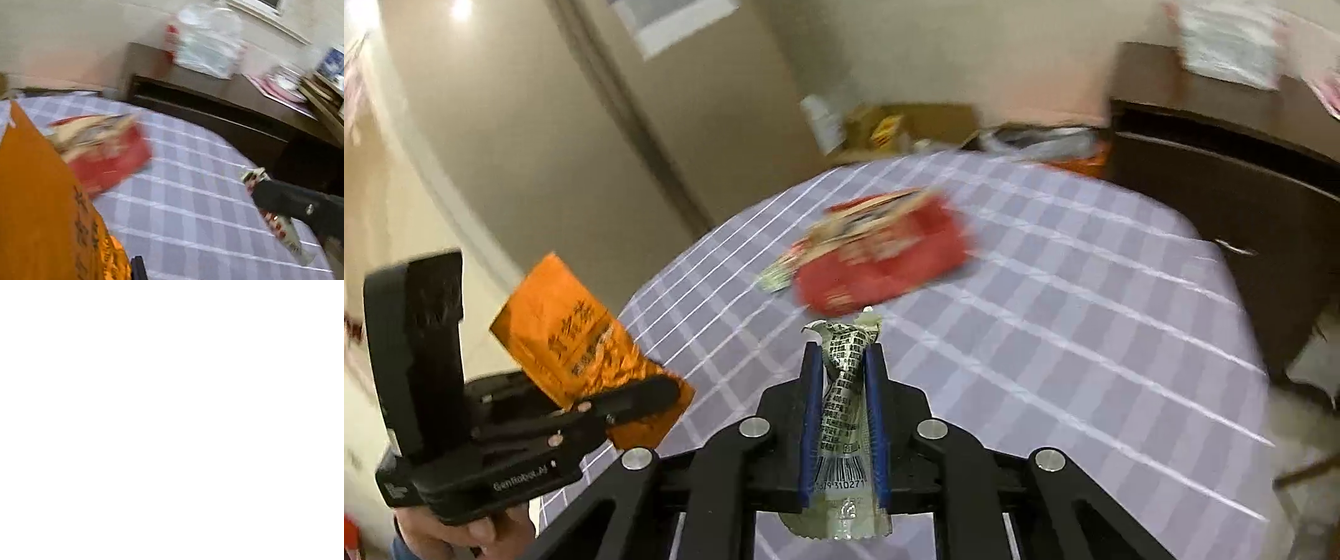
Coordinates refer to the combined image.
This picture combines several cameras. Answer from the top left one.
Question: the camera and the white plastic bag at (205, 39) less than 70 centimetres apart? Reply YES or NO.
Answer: NO.

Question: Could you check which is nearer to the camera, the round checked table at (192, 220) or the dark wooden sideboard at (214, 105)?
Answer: The round checked table.

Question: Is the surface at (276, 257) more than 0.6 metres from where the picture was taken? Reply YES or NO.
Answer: NO.

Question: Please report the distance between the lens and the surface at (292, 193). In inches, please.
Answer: It's 5.9 inches away.

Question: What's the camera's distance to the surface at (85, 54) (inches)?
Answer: 42.6 inches or so.

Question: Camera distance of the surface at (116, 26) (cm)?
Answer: That's 103.9 centimetres.

